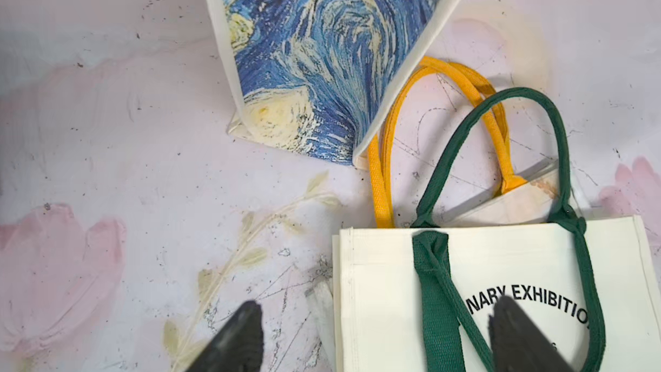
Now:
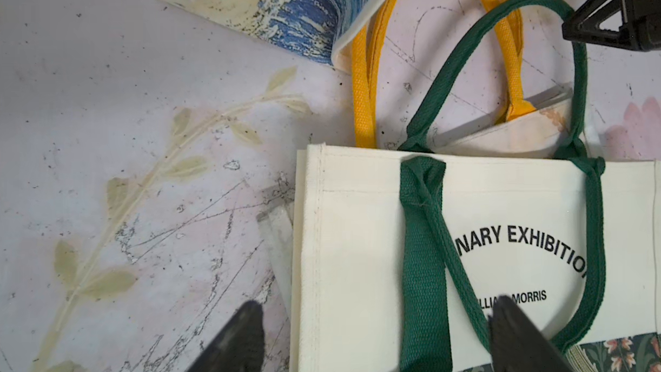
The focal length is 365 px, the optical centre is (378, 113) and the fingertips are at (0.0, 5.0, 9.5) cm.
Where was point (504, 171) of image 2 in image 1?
[500, 237]
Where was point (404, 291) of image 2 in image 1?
[426, 345]
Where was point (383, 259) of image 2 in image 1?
[406, 318]
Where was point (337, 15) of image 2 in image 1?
[354, 130]
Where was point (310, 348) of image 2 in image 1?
out of view
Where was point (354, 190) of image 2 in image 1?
[377, 262]
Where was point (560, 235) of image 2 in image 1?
[560, 291]
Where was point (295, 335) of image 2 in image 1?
out of view
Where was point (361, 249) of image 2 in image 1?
[387, 310]
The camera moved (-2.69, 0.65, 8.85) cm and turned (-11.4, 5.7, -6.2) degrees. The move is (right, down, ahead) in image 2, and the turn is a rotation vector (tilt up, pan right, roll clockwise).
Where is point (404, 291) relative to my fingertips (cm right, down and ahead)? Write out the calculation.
In image 1: (426, 345)
Lens distortion: small
With the camera's turn undone = (426, 345) rotated by (11.4, -5.7, 6.2) degrees = (367, 254)
Disparity in x = 367 - 404 = -37 px
Pixels from centre = 367 - 378 = -11 px
Depth = (focal length · move right - pixels from centre · move ahead) / disparity = (365 · (-2.69) - (-11) · 8.85) / (-37) = (-981.85 - (-97.35)) / (-37) = -884.5 / (-37) = 23.9 cm
Right of the camera ≈ 1.8 cm
Down from the camera ≈ 10.9 cm
From the fingertips = (right, down, depth) - fingertips = (1.8, 10.9, 23.9) - (0.0, 5.0, 9.5) = (1.8, 5.9, 14.4) cm
Is that point where the fingertips would close? no
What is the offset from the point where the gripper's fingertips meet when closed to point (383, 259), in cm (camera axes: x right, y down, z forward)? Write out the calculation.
In image 1: (406, 318)
Lens distortion: small
With the camera's turn undone = (406, 318) rotated by (11.4, -5.7, 6.2) degrees = (352, 231)
Disparity in x = 352 - 383 = -31 px
Pixels from centre = 352 - 378 = -26 px
Depth = (focal length · move right - pixels from centre · move ahead) / disparity = (365 · (-2.69) - (-26) · 8.85) / (-31) = (-981.85 - (-230.1)) / (-31) = -751.75 / (-31) = 24.2 cm
Right of the camera ≈ 0.4 cm
Down from the camera ≈ 9.1 cm
From the fingertips = (right, down, depth) - fingertips = (0.4, 9.1, 24.2) - (0.0, 5.0, 9.5) = (0.4, 4.1, 14.7) cm
Is that point where the fingertips would close? no
